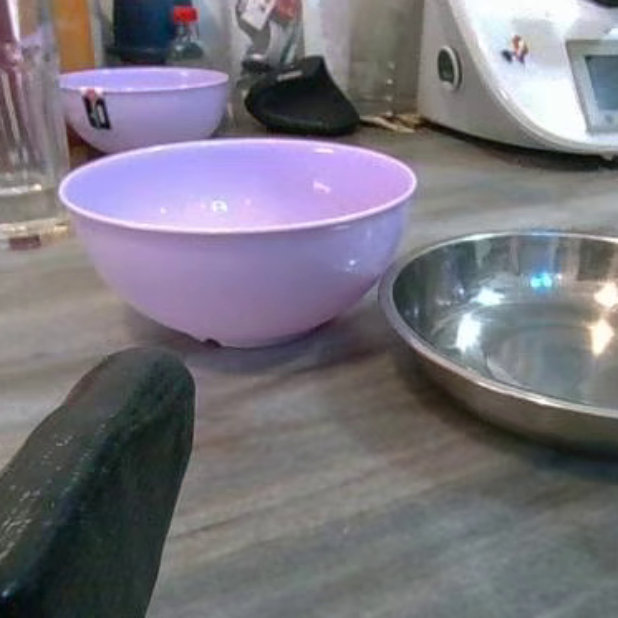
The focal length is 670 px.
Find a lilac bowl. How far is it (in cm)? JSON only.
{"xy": [239, 241], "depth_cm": 21.6}
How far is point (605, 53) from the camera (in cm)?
55.8
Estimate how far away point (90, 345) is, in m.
0.273
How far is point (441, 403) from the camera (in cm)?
23.8
